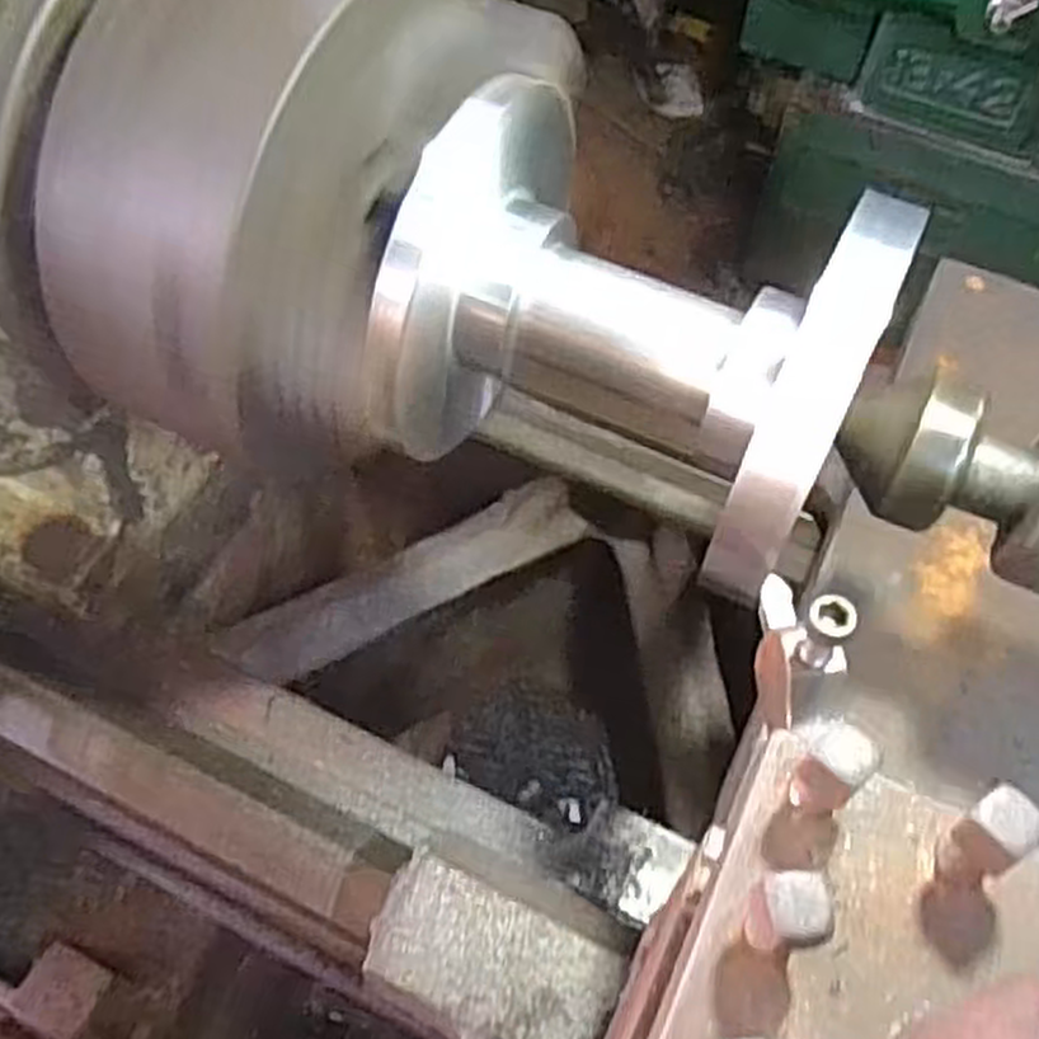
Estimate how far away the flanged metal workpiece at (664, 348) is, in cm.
40.3
